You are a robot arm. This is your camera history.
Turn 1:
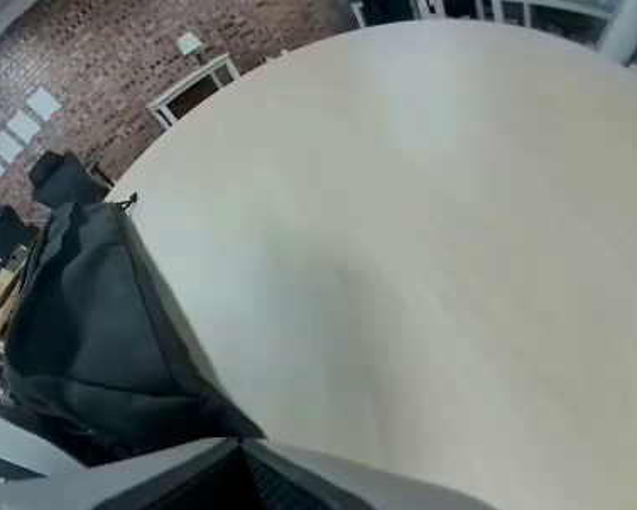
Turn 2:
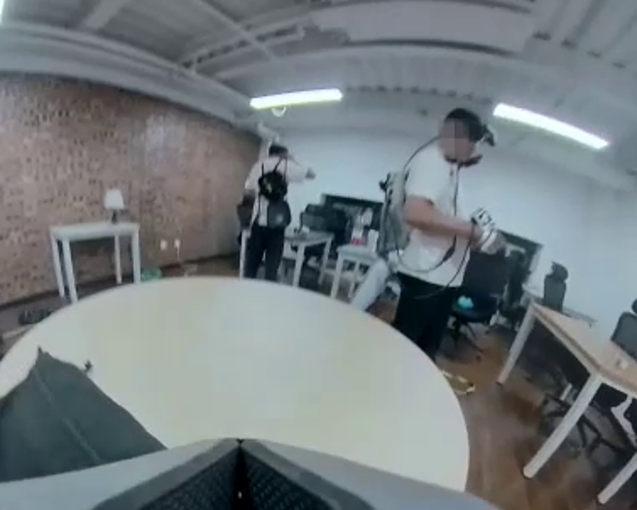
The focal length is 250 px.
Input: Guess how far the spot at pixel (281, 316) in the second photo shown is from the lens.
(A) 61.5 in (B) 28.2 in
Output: B
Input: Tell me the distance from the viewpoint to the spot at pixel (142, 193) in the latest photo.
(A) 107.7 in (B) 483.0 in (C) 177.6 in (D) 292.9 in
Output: A
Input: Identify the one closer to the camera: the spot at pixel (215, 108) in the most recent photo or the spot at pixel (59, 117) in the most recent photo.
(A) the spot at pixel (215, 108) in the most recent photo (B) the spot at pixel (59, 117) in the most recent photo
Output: B
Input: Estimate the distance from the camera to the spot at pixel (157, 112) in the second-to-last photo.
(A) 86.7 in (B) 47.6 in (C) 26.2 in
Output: A
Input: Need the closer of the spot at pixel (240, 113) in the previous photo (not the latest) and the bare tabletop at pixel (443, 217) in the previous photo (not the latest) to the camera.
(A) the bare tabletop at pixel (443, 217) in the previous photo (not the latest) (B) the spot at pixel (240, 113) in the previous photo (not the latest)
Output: A
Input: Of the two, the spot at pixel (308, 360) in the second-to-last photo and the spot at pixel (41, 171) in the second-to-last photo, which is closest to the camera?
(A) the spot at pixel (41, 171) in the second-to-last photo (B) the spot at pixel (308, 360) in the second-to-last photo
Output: B
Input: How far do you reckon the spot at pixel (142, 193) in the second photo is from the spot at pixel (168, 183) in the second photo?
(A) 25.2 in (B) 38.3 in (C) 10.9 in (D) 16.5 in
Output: D
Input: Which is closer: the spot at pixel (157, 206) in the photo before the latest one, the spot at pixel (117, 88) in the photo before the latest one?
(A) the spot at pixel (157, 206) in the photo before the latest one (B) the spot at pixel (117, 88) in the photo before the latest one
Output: A
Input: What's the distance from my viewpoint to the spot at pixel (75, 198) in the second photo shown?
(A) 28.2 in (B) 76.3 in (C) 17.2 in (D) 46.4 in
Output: B
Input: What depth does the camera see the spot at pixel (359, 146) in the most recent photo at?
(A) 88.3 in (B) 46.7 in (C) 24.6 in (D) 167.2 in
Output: D
